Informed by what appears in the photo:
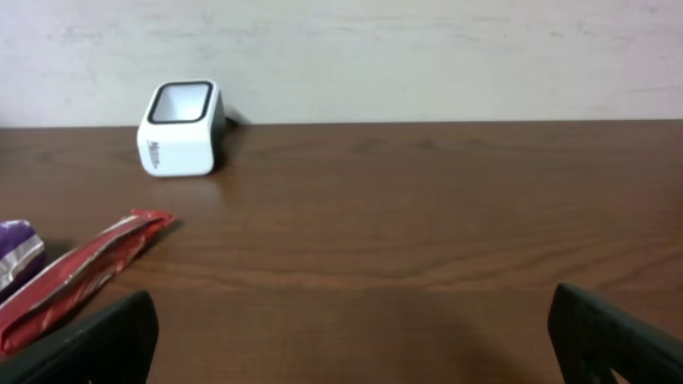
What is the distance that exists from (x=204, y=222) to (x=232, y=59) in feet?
0.91

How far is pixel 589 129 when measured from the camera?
56.3 cm

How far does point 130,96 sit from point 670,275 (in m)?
0.70

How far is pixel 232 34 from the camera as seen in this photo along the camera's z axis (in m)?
0.54

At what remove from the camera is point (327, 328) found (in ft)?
0.94

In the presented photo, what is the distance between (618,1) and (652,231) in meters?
0.33

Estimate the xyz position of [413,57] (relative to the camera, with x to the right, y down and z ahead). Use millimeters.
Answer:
(103, -193, 550)

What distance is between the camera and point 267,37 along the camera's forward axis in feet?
1.79

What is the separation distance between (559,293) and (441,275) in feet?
0.79

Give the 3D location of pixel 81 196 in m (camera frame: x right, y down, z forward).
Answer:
(-0.303, 0.005, 0.453)

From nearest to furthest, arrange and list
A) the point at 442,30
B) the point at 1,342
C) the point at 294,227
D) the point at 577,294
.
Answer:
the point at 577,294 < the point at 1,342 < the point at 294,227 < the point at 442,30

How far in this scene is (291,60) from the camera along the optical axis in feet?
1.84

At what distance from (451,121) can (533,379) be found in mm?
423

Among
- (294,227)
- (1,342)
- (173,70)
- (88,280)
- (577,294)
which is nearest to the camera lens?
(577,294)

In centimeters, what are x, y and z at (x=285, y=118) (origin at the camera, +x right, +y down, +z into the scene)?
(-8.8, -11.6, 60.9)

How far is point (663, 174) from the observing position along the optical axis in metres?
0.45

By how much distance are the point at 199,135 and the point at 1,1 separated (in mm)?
370

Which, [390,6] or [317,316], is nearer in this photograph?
[317,316]

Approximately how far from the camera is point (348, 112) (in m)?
0.60

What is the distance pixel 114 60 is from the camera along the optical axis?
1.872ft

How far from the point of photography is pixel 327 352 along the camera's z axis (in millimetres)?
270

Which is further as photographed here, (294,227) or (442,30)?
(442,30)

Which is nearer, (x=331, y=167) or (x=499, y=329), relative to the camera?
(x=499, y=329)
